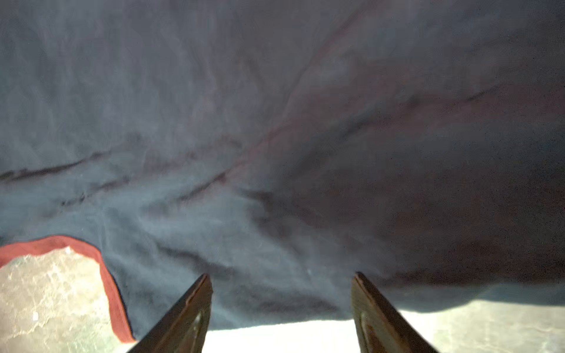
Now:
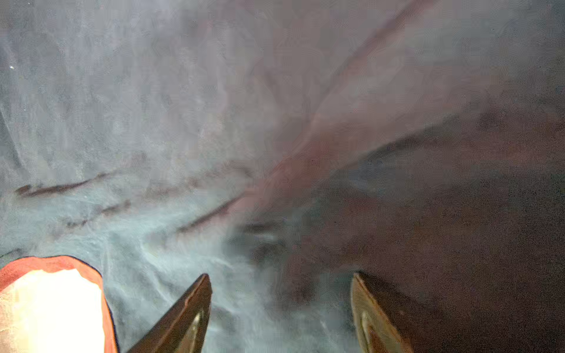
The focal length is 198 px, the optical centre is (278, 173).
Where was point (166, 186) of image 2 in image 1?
[163, 161]
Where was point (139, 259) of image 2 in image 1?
[137, 230]
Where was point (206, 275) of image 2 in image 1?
on the gripper
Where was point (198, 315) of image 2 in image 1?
on the gripper
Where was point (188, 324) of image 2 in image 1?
on the gripper
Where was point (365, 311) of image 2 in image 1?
on the gripper
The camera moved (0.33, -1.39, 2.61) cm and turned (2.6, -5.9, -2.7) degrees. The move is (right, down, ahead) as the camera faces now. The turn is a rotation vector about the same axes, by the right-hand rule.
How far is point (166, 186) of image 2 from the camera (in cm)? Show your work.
Match in image 1: (163, 161)
Lens distortion: small
Without the rotation = (163, 161) rotated by (-2.6, 5.9, 2.7) degrees = (189, 166)
Shift in x = 189 - 166 = 23 px
Pixels from centre = 189 - 278 = -89 px
Depth = (focal length × move right - pixels from centre × move ahead) / shift = (198 × 0.33 - (-89) × 2.61) / 23 = (65.34 - (-232.29)) / 23 = 297.63 / 23 = 12.9 cm
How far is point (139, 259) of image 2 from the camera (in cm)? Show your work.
Match in image 1: (137, 230)
Lens distortion: small, but non-square pixels can throw off triangulation
Depth ≈ 15.0 cm
